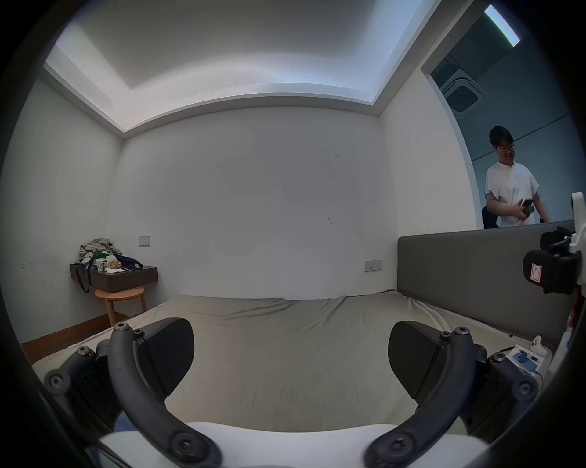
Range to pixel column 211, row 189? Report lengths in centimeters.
Its depth is about 139.1 cm.
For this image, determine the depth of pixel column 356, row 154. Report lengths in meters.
Pixel column 356, row 154 sits about 1.473 m away.
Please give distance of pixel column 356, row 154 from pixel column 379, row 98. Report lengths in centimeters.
Close to 70.7 cm.
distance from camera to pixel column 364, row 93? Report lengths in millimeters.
Close to 1443 mm.
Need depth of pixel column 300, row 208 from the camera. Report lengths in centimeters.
Its depth is about 142.1 cm.
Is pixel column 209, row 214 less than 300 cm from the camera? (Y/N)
Y
